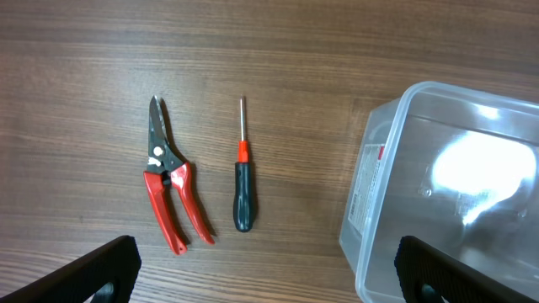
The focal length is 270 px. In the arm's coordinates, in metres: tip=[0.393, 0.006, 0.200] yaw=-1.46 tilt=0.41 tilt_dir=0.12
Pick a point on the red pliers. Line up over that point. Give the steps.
Red pliers: at (167, 172)
Where the gripper would land: (269, 173)
Error right in the picture: about -0.112 m
Error up in the picture: about 0.001 m
Picture right, in the arm's axes = (cos(yaw), sin(yaw)) = (cos(-1.46), sin(-1.46)) = (0.111, -0.994)
Picture up, in the arm's axes = (-sin(yaw), cos(yaw)) = (0.994, 0.111)
Move = error right * picture right + error up * picture up = -0.112 * (0.111, -0.994) + 0.001 * (0.994, 0.111) = (-0.011, 0.111) m
Target = tip + move = (0.393, 0.006) + (-0.011, 0.111) = (0.382, 0.117) m
Length of the move = sqrt((-0.011)^2 + 0.111^2) = 0.112 m
Lined up before the move (within 0.02 m)? 0.112 >= 0.02, so no
